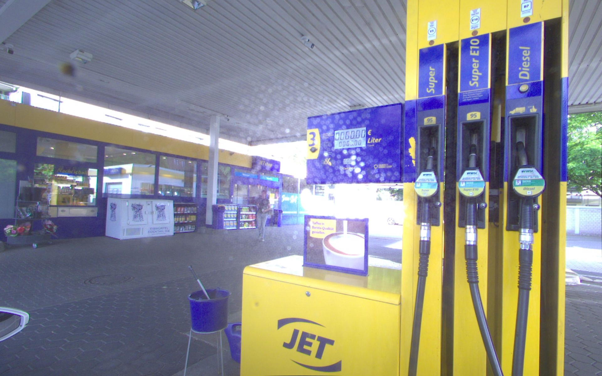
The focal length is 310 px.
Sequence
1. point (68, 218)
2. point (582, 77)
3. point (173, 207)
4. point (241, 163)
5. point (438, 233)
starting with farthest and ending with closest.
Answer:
1. point (241, 163)
2. point (173, 207)
3. point (68, 218)
4. point (438, 233)
5. point (582, 77)

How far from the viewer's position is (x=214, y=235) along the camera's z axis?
11583 millimetres

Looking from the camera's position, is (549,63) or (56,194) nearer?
(549,63)

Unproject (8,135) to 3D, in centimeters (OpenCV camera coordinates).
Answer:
(-755, -144, 794)

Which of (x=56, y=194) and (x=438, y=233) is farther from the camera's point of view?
(x=56, y=194)

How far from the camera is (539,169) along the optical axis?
40.1 inches

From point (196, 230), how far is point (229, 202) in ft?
8.49

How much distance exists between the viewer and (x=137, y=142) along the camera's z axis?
10549 mm

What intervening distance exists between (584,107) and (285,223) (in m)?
17.1

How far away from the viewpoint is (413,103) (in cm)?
115

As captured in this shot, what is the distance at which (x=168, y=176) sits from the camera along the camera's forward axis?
16699mm

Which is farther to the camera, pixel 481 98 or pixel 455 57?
pixel 481 98

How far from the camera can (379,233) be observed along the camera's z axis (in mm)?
16967

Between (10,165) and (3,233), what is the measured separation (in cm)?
170

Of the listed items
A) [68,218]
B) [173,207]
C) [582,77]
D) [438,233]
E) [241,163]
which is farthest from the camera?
[241,163]

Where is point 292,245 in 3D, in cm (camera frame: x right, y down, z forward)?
(-31, 173, 1079)

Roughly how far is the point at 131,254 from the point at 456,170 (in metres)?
8.08

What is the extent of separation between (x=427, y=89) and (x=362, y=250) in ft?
30.3

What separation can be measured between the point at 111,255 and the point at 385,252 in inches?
303

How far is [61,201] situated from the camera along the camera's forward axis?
1078cm

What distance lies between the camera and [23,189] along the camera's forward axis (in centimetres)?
753

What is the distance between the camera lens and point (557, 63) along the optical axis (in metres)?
1.17

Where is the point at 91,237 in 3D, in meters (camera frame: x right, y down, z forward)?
(-6.33, 1.27, 9.28)
